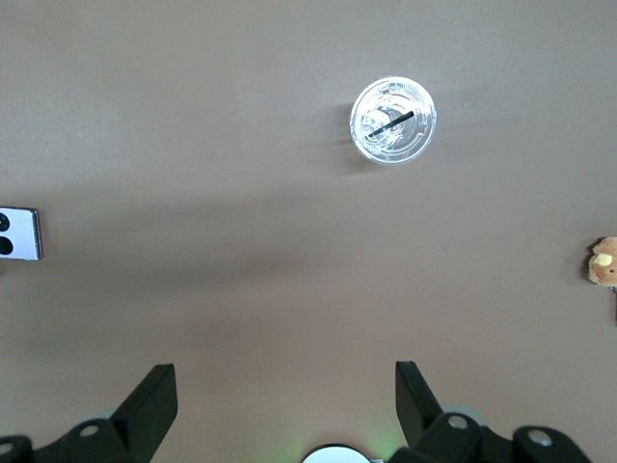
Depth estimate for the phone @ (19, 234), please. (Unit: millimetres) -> 601 mm
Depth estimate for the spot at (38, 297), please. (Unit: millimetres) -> 648 mm
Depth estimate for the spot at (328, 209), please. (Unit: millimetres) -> 590 mm
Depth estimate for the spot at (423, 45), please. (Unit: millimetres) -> 526 mm
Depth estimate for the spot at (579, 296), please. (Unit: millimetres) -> 611 mm
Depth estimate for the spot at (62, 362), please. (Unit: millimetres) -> 679 mm
